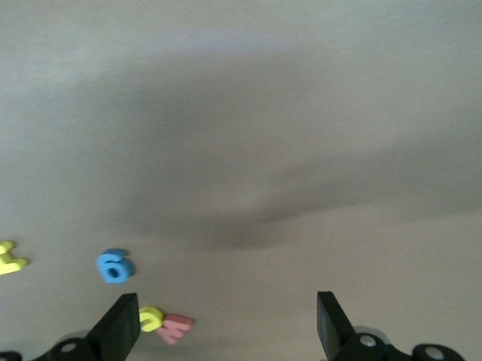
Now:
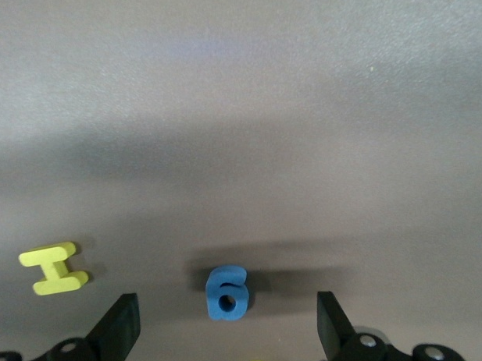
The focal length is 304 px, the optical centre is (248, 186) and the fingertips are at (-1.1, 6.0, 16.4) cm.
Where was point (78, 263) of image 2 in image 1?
[17, 253]
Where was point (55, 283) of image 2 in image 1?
[2, 267]
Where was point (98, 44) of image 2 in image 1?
out of view
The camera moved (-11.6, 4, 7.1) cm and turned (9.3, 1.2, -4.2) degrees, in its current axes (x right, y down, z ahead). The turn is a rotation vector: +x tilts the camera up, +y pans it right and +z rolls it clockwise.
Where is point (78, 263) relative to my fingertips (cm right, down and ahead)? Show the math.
Match in image 1: (17, 253)
Lens distortion: small
Without the rotation = (17, 253) rotated by (-9.3, -1.2, 4.2) degrees = (-11, 290)
Disparity in x = -11 - 78 = -89 px
Pixels from centre = -11 - 248 = -259 px
Depth = (focal length · move right - pixels from centre · move ahead) / disparity = (304 · (-11.6) - (-259) · 7.1) / (-89) = (-3526.4 - (-1838.9)) / (-89) = -1687.5 / (-89) = 19.0 cm
Right of the camera ≈ -10.8 cm
Down from the camera ≈ 4.9 cm
Offset = (right, down, depth) - fingertips = (-10.8, 4.9, 19.0) - (-1.1, 6.0, 16.4) = (-9.7, -1.1, 2.6) cm
Between the fingers? no
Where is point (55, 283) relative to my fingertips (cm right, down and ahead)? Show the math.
Match in image 1: (2, 267)
Lens distortion: small
Without the rotation = (2, 267) rotated by (-9.3, -1.2, 4.2) degrees = (-30, 304)
Disparity in x = -30 - 55 = -85 px
Pixels from centre = -30 - 248 = -278 px
Depth = (focal length · move right - pixels from centre · move ahead) / disparity = (304 · (-11.6) - (-278) · 7.1) / (-85) = (-3526.4 - (-1973.8)) / (-85) = -1552.6 / (-85) = 18.3 cm
Right of the camera ≈ -11.8 cm
Down from the camera ≈ 6.0 cm
Offset = (right, down, depth) - fingertips = (-11.8, 6.0, 18.3) - (-1.1, 6.0, 16.4) = (-10.7, 0.0, 1.9) cm
Between the fingers? no
